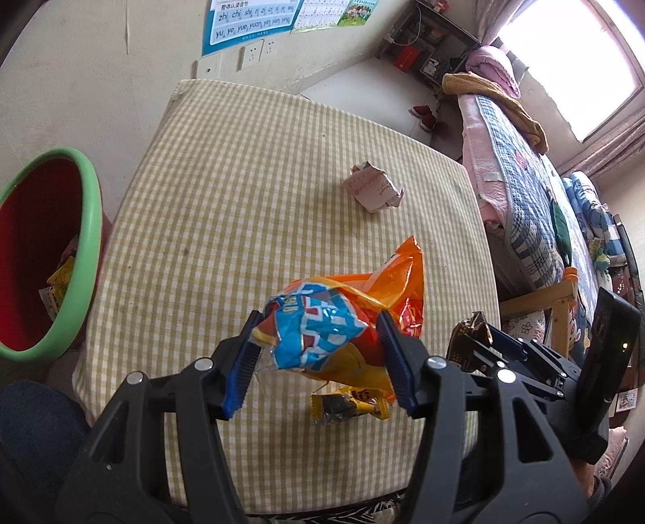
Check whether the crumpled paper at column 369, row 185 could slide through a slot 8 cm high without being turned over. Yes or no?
Yes
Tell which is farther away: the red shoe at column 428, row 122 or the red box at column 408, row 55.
The red box
